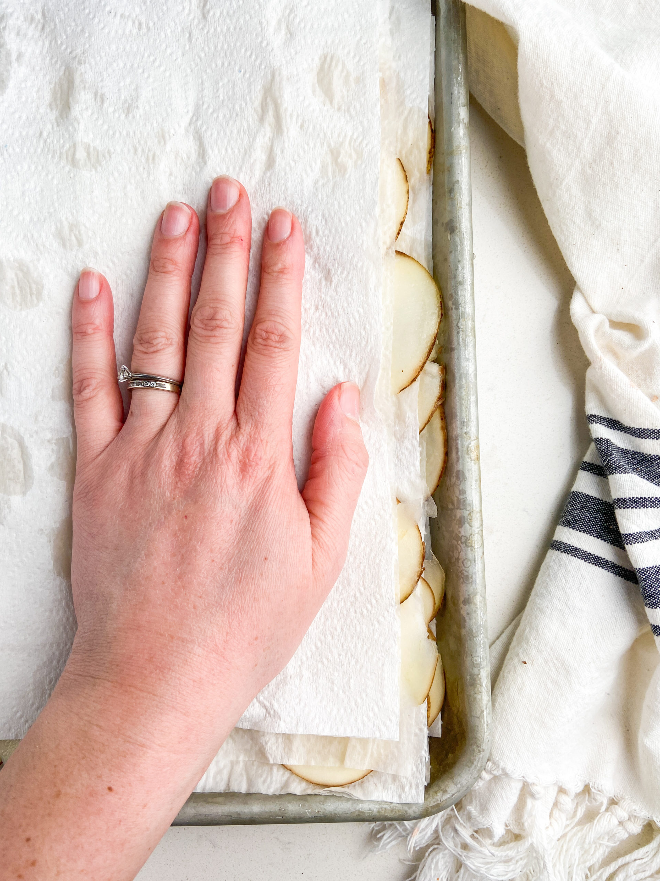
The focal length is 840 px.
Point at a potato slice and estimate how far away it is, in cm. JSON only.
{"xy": [412, 320], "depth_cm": 29.8}
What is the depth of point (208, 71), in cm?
28.6
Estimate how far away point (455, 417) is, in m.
0.30
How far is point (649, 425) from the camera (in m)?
0.33
